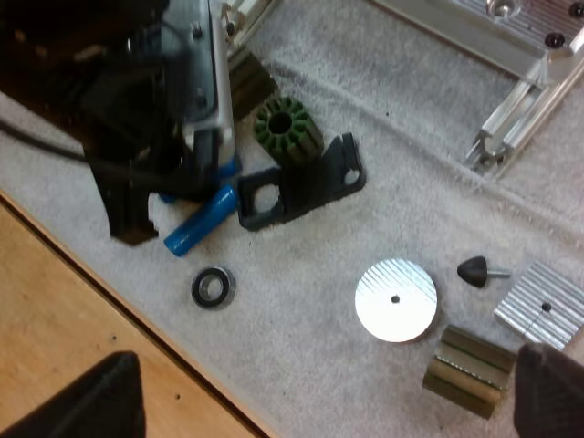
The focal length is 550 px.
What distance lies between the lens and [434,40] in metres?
0.40

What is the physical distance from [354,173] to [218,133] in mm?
110

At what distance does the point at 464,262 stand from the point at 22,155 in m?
0.38

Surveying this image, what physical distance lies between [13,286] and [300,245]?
247 mm

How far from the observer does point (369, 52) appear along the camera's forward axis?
0.41 meters

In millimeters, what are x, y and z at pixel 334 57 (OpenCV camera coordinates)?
(27, -128, 420)

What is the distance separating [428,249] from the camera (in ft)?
1.19

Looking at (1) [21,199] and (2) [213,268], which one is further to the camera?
(1) [21,199]

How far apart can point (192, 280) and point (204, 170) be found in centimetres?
11.8

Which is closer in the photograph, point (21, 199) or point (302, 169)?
point (302, 169)

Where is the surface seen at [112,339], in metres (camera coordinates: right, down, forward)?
(-0.139, 0.084, 0.417)

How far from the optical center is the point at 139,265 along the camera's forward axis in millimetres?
427

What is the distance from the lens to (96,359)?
16.43 inches

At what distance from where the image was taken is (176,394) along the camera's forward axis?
0.39 meters

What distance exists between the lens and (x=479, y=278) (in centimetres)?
33.5

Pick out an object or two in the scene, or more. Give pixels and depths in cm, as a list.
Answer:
- small black cone (476, 270): 33.6 cm
- finned block (539, 309): 30.8 cm
- round ridged disc (395, 302): 33.3 cm
- small bearing (212, 286): 40.2 cm
- olive block (468, 371): 30.5 cm

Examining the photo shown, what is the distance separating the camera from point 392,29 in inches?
16.16

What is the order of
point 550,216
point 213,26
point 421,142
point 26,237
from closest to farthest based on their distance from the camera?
point 213,26, point 550,216, point 421,142, point 26,237
